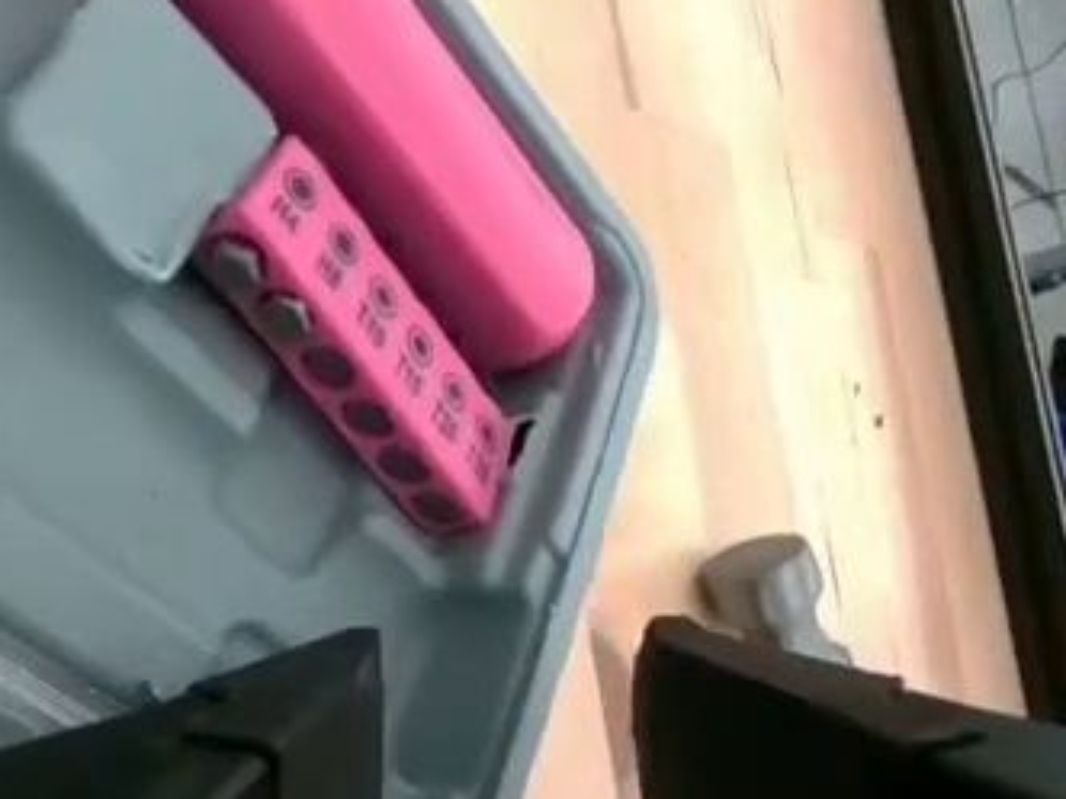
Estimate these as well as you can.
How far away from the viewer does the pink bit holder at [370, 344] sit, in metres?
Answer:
0.123 metres
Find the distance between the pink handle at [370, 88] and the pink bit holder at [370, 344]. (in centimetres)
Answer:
3.1 centimetres
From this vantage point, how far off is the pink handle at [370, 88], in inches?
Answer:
4.9 inches
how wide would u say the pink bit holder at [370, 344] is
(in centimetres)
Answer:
1.9 centimetres
